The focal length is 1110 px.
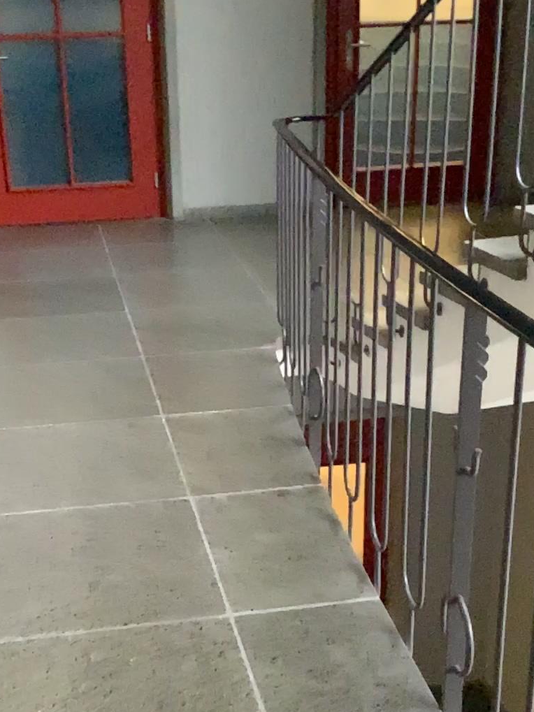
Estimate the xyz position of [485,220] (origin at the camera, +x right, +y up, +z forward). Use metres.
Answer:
(0.65, 0.41, 3.39)

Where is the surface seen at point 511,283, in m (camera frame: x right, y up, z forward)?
(0.73, 0.22, 3.38)

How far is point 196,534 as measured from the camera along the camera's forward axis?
3057 mm

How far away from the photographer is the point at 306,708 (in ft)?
7.62

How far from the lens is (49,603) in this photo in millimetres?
2717

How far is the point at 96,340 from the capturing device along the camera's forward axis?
4694 mm

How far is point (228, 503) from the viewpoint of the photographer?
3.24 metres

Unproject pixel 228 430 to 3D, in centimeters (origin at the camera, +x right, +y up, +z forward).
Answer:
(-13, -25, 377)

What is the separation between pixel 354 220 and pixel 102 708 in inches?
62.7

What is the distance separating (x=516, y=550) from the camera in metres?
1.88

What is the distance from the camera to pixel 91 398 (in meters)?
4.05

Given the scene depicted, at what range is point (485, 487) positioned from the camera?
2.06 m

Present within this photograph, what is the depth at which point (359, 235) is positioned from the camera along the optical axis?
129 inches
